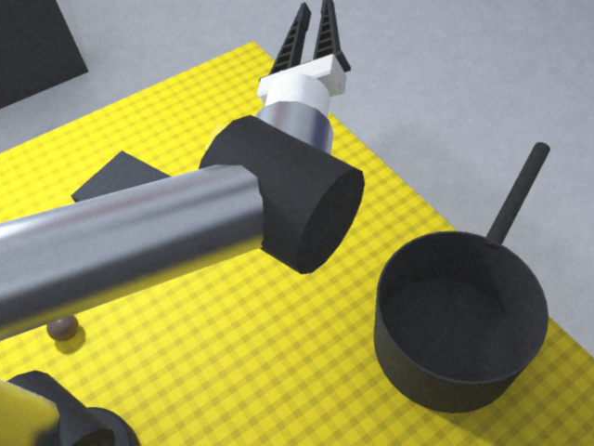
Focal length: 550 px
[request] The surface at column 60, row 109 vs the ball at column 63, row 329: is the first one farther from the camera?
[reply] yes
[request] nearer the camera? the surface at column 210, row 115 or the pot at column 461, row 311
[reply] pot at column 461, row 311
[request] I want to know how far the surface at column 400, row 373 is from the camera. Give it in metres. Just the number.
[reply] 0.644
